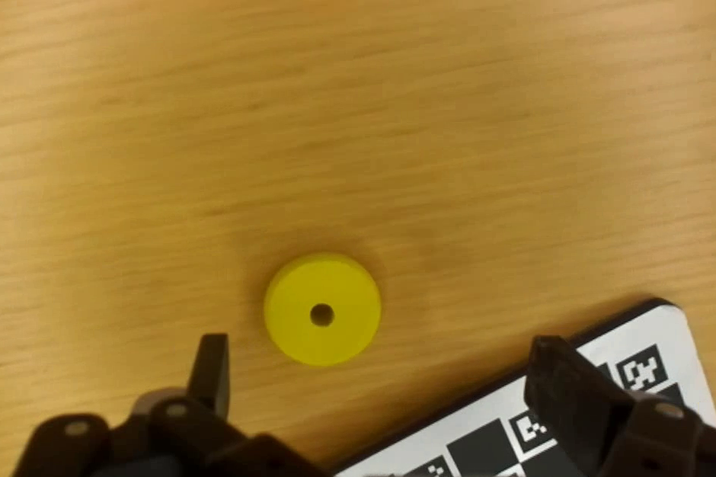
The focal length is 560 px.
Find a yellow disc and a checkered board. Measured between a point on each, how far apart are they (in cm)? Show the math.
Yellow disc: pixel (321, 294), depth ≈ 17.3 cm
Checkered board: pixel (484, 439), depth ≈ 18.7 cm
Offset in the image plane ≈ 7.4 cm
Depth offset = 18.7 - 17.3 = 1.4 cm
Total distance = sqrt(offset in the image plane^2 + depth offset^2) = sqrt(7.4^2 + 1.4^2) = 7.5 cm
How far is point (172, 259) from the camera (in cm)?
17.8
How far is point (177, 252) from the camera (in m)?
0.18
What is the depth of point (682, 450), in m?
0.10
